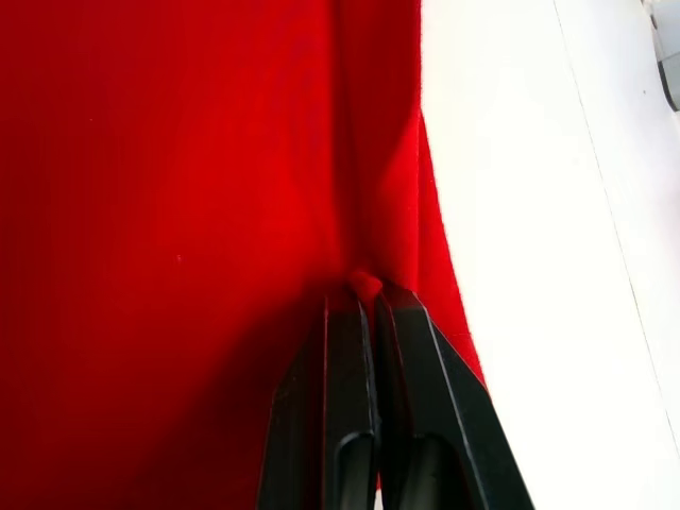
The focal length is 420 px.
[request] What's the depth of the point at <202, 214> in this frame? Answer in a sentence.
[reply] The point at <202, 214> appears at a camera distance of 3.4 inches.
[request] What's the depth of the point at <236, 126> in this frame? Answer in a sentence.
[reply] The point at <236, 126> appears at a camera distance of 3.7 inches.
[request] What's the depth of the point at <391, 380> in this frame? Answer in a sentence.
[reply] The point at <391, 380> appears at a camera distance of 2.6 inches.
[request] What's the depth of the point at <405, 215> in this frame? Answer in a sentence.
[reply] The point at <405, 215> appears at a camera distance of 3.8 inches.
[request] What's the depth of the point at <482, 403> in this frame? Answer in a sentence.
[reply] The point at <482, 403> appears at a camera distance of 2.4 inches.
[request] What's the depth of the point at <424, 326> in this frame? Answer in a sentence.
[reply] The point at <424, 326> appears at a camera distance of 2.7 inches.
